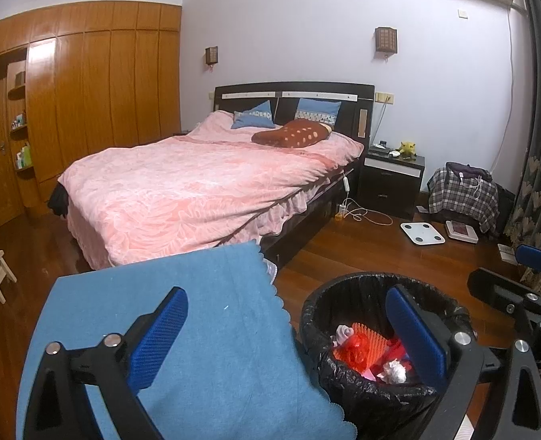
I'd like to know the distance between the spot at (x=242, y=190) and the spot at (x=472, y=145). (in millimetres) 1925 mm
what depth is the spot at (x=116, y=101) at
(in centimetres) 242.7 cm
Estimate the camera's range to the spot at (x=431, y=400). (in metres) 0.220 m
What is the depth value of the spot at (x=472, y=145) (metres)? 1.462 m
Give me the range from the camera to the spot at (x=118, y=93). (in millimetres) 2399 mm
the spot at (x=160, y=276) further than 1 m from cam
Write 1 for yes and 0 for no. 0
